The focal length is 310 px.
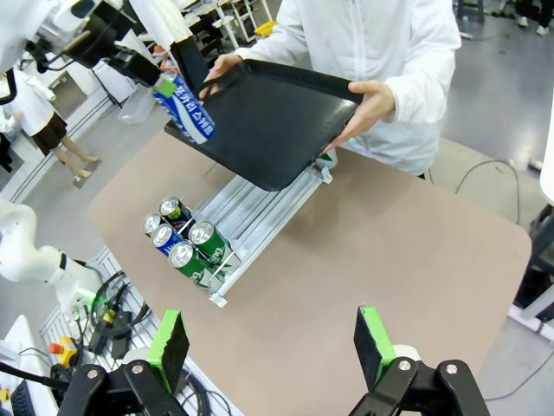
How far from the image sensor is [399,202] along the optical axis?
623 mm

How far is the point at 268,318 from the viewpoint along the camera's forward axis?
574 millimetres

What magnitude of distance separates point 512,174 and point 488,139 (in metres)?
0.31

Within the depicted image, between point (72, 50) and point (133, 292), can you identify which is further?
point (133, 292)

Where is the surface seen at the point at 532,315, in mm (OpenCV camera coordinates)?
(1156, 457, 1030)

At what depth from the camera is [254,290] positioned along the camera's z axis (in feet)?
2.02

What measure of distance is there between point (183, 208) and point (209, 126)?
0.22 meters

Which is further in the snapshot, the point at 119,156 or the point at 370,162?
the point at 119,156

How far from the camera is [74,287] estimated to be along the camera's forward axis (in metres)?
0.86

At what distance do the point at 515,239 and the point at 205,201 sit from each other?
2.394 ft

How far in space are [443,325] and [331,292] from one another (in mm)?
216

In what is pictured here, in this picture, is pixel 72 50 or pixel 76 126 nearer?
pixel 72 50

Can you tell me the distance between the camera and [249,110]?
649 millimetres

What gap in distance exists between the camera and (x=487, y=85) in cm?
192.4

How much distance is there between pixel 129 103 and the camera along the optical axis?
303.5 cm

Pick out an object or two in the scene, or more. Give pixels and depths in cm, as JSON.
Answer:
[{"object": "can", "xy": [187, 106], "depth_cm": 46.7}]

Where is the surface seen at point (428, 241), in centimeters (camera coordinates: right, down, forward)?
(29.0, 5.2, 55.6)

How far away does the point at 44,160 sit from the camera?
340.8 cm
